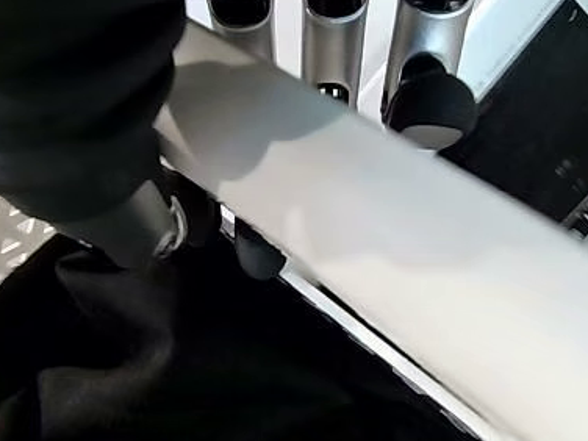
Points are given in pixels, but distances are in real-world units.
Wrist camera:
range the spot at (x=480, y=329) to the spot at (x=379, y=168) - 1.2 inches
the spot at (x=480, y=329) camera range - 3.2 inches
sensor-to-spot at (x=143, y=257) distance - 4.0 inches
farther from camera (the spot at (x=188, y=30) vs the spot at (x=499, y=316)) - The spot at (x=188, y=30)
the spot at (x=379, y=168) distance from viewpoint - 3.4 inches
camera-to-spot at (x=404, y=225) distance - 3.3 inches
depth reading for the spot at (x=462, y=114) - 4.8 inches
